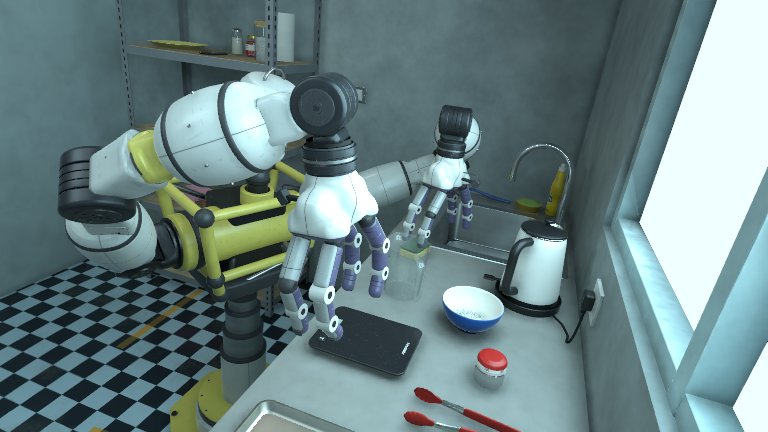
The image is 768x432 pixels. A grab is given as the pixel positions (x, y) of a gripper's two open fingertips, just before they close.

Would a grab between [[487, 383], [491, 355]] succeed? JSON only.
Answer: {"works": true}

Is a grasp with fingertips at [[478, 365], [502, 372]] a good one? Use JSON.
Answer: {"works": false, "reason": "too_narrow"}

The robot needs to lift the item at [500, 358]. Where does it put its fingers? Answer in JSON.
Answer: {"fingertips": [[470, 362], [510, 375]]}

